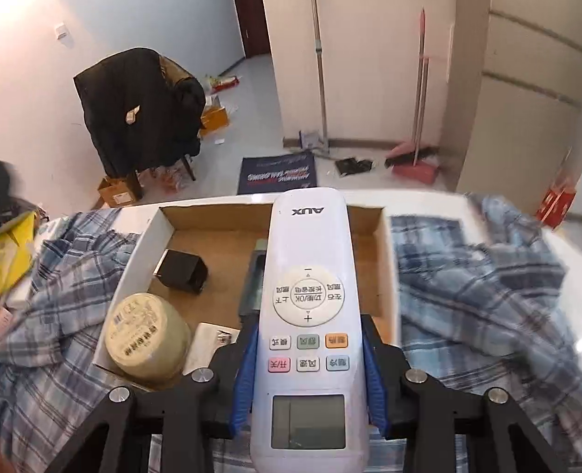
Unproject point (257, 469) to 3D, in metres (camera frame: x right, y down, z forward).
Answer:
(-0.013, 0.080, 0.074)

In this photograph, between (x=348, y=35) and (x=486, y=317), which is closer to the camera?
(x=486, y=317)

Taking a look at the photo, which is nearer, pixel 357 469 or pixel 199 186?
pixel 357 469

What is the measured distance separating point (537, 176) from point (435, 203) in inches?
46.01

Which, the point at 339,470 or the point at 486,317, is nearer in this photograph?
the point at 339,470

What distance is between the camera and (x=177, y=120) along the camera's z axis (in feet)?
3.97

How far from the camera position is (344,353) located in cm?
9.4

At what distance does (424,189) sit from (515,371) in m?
1.32

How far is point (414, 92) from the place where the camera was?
1244 millimetres

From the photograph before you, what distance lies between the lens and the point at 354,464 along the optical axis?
6.9 cm

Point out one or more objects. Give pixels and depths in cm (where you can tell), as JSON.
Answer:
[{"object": "plaid cloth", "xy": [468, 310], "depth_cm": 19.3}, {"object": "open cardboard box", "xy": [380, 259]}, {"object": "white AUX air-conditioner remote", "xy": [308, 333], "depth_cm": 10.1}]

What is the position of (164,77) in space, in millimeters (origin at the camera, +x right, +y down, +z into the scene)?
(-598, -743, 1088)

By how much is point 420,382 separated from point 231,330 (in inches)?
6.67

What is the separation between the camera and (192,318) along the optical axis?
244 mm

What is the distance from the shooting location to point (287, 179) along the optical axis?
4.985ft

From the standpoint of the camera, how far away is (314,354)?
95 millimetres

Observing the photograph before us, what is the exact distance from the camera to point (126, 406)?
2.29 inches

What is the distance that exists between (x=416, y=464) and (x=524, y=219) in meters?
0.33
